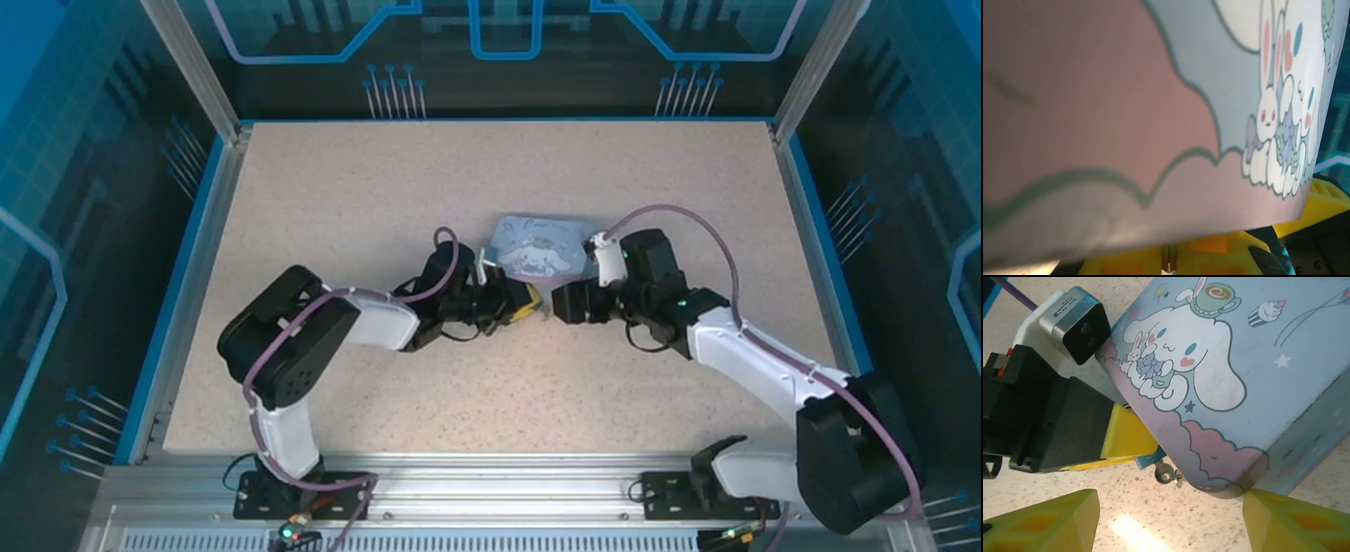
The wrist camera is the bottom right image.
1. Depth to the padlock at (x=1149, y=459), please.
Roughly 16 centimeters.
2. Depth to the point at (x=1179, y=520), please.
Roughly 20 centimeters.
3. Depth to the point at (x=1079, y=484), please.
Roughly 26 centimeters.
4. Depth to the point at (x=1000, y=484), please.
Roughly 32 centimeters.
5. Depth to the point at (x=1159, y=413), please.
Roughly 12 centimeters.
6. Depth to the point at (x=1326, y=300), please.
Roughly 9 centimeters.
